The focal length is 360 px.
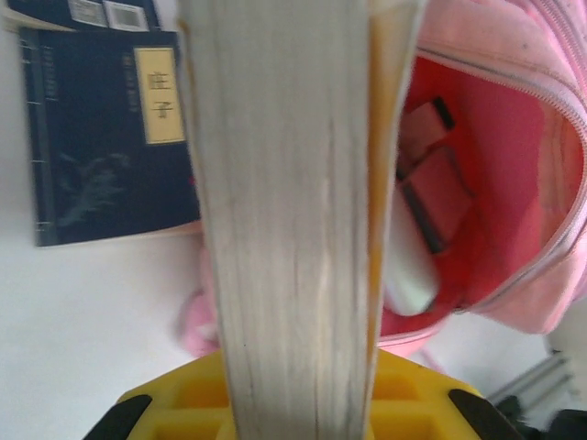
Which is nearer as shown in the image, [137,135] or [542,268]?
[542,268]

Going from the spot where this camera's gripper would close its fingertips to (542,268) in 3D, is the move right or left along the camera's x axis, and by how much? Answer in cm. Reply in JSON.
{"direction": "right", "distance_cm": 16.7}

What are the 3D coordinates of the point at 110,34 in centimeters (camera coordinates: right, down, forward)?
(-16.7, -16.9, 32.5)

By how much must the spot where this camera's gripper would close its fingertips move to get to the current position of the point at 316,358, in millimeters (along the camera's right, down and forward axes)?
(2, -14, -39)

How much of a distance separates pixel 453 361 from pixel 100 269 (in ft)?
1.525

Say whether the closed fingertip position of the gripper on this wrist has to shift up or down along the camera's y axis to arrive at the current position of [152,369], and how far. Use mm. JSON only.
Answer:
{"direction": "down", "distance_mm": 88}

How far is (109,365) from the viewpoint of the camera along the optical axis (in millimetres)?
278

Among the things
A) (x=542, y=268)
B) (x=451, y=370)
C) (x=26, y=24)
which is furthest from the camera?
(x=451, y=370)

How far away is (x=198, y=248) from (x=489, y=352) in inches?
19.11

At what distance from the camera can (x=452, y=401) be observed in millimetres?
60

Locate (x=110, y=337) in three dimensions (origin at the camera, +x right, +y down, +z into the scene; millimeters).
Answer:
(-145, 93, 283)

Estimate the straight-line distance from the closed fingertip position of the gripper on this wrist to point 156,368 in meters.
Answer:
0.249

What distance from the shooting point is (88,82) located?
0.306 meters

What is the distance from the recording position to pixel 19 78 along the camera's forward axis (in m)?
0.290

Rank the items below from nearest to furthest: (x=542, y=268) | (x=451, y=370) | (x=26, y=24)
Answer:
1. (x=542, y=268)
2. (x=26, y=24)
3. (x=451, y=370)

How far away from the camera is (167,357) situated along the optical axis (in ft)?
0.991

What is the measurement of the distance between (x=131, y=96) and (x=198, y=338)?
22.2cm

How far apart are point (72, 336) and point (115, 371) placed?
4.2 centimetres

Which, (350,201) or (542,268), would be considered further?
(542,268)

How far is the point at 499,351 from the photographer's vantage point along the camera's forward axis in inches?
22.54

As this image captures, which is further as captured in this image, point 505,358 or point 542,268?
point 505,358

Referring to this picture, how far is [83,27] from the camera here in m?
0.319

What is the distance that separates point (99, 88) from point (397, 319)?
14.25 inches

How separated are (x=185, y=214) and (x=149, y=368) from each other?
0.130 m

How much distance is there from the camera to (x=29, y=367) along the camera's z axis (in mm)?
252

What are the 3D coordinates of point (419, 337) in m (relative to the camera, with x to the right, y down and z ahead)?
(0.130, 0.122, 0.371)

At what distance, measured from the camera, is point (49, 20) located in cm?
30.1
